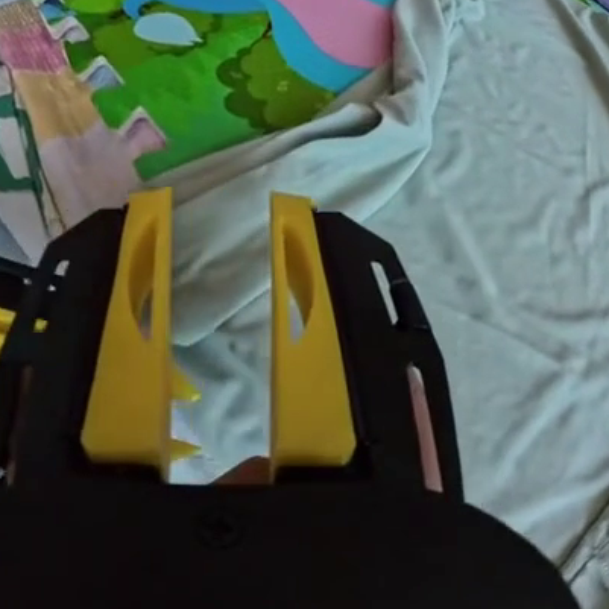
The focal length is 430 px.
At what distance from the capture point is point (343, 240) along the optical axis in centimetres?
9.9

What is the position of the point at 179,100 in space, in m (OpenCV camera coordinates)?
(-0.086, -0.142, 0.268)

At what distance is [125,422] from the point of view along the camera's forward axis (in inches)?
2.53

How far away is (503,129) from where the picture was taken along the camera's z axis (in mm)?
287

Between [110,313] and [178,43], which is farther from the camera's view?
[178,43]

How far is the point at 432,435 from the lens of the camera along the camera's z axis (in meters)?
0.07

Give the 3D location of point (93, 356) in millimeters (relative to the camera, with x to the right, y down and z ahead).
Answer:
(-37, 10, 70)

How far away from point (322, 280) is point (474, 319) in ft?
0.53

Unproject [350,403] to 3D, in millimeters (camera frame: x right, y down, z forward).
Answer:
(8, 17, 74)

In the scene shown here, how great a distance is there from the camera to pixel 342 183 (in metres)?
0.24

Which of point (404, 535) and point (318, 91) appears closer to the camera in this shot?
point (404, 535)

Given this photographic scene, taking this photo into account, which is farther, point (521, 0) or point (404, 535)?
point (521, 0)

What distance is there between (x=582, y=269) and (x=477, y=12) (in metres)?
0.29

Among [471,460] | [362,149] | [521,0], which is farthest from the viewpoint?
[521,0]

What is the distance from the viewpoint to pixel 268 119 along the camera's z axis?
0.27 m

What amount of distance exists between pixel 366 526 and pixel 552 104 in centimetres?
38.1

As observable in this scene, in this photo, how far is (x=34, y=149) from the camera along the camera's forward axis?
10.43 inches

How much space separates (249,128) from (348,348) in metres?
0.23

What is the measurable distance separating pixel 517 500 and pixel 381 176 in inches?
7.44

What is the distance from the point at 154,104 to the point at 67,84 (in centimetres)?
8.7

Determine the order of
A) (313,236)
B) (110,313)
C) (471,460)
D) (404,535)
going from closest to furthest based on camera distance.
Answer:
1. (404,535)
2. (110,313)
3. (313,236)
4. (471,460)

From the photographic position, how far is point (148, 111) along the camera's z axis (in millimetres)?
263

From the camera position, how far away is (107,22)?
0.967ft
